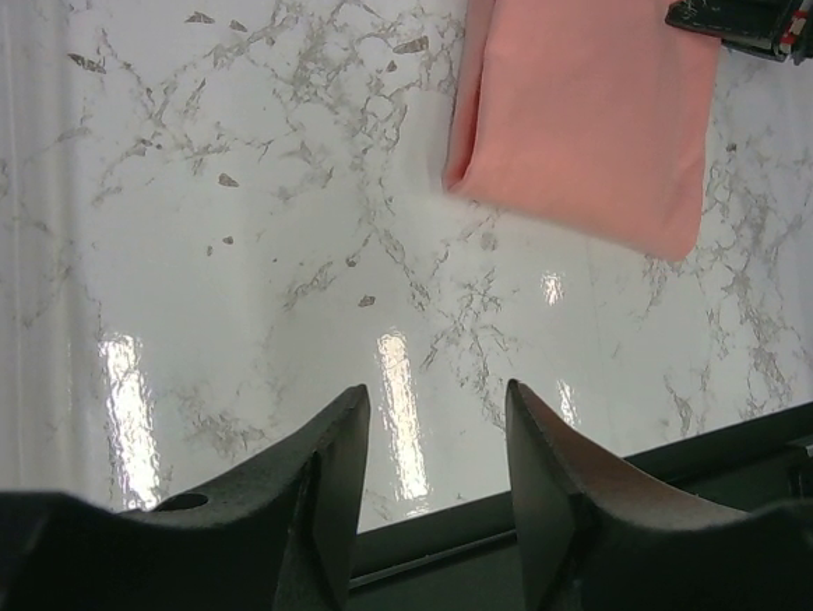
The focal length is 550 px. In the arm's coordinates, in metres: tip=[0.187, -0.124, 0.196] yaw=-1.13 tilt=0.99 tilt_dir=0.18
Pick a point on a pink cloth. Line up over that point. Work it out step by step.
Pink cloth: pixel (583, 104)
Going straight down, the gripper lands at: (323, 381)
Error right in the picture ~ 0.160 m
Error up in the picture ~ 0.178 m
Picture right, in the arm's axes = (cos(yaw), sin(yaw)) = (cos(-1.13), sin(-1.13)) = (0.427, -0.904)
Picture up, in the arm's axes = (-sin(yaw), cos(yaw)) = (0.904, 0.427)
Move = error right * picture right + error up * picture up = 0.160 * (0.427, -0.904) + 0.178 * (0.904, 0.427) = (0.229, -0.069) m
Goal = tip + move = (0.187, -0.124) + (0.229, -0.069) = (0.416, -0.193) m
Distance to move = sqrt(0.229**2 + (-0.069)**2) = 0.239 m
Lined up before moving (within 0.02 m)? 0.239 >= 0.02, so no
